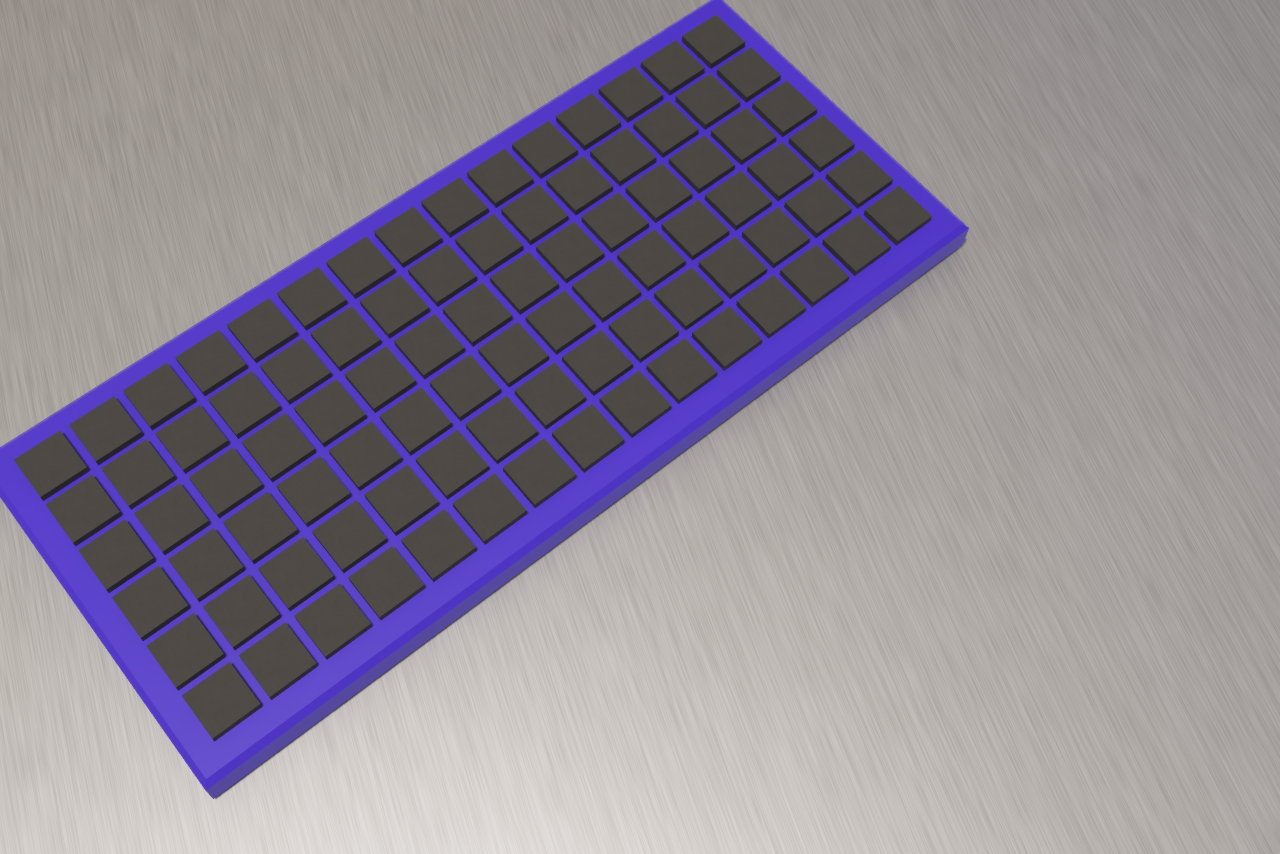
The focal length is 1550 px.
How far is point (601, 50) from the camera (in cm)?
56.8
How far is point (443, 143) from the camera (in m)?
0.55
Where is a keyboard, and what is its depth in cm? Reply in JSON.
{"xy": [461, 383], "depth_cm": 48.6}
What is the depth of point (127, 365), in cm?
50.5
